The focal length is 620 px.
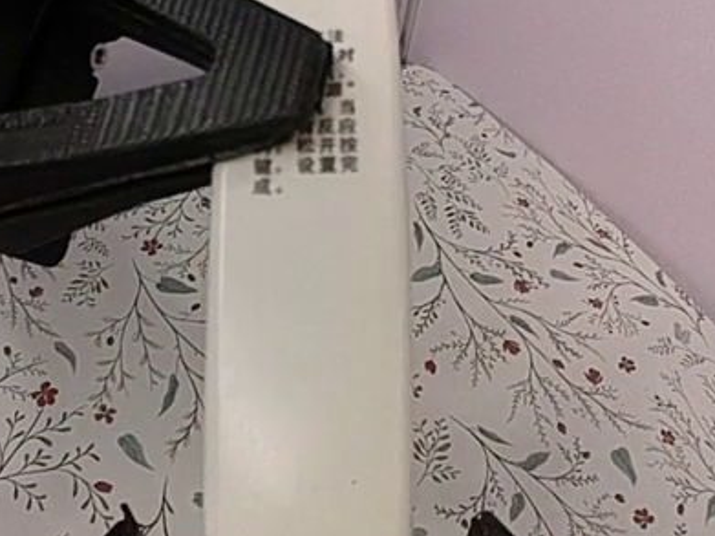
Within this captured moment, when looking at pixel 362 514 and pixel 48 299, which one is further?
pixel 48 299

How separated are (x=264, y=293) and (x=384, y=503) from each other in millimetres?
32

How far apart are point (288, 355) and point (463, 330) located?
42.7 centimetres

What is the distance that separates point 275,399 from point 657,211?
0.617m

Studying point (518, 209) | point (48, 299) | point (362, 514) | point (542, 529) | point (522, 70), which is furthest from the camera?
point (522, 70)

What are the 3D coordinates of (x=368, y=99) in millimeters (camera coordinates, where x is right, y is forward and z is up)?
(2, 88, 24)

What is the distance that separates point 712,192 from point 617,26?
19.3cm

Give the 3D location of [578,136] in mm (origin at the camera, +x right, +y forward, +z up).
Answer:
(250, 660, 143)

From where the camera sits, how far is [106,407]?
0.386 m

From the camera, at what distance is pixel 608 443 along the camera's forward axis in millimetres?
435

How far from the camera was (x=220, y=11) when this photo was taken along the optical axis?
0.278 feet

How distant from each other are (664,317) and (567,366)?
14.0 centimetres

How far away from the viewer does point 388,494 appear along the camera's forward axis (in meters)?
0.075

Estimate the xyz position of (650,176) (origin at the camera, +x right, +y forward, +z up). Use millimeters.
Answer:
(304, 595, 90)

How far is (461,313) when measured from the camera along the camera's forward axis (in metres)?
0.508

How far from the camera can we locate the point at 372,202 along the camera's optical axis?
0.276ft

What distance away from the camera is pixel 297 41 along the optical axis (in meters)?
0.084

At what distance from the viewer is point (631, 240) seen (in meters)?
0.634

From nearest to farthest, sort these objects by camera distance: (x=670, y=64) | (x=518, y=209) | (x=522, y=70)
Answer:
(x=670, y=64), (x=518, y=209), (x=522, y=70)

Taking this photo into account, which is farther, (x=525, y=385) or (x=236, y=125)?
(x=525, y=385)

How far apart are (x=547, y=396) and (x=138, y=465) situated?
299 mm

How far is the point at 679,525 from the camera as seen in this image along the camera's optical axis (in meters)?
0.390
